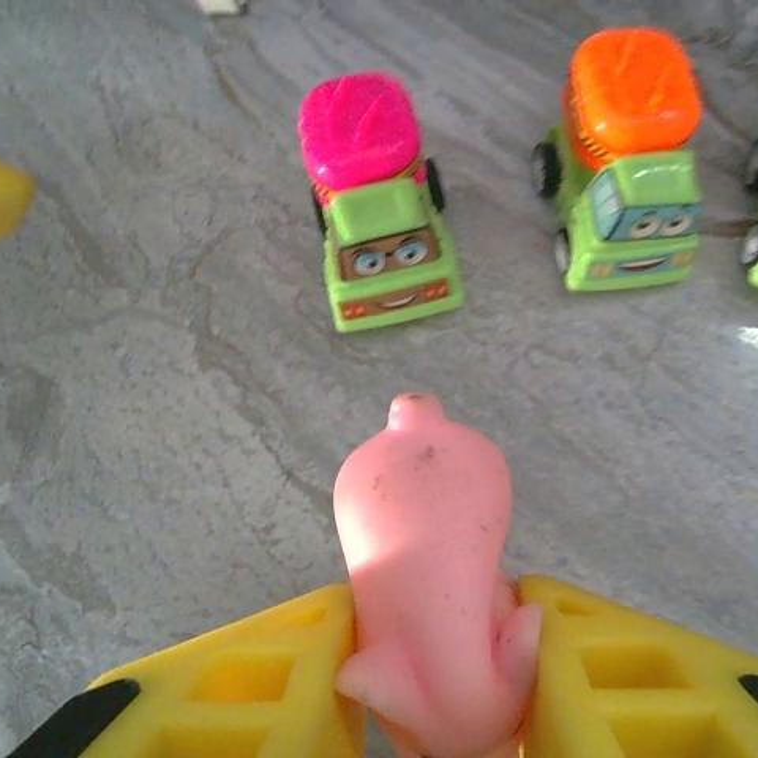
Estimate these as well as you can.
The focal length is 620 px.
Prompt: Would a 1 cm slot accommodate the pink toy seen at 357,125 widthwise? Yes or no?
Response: No.

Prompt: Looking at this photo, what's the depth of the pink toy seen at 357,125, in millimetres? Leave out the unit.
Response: 126

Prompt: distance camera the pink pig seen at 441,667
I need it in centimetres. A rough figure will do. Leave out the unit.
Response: 7

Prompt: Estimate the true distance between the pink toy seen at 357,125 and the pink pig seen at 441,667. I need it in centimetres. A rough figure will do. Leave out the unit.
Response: 10

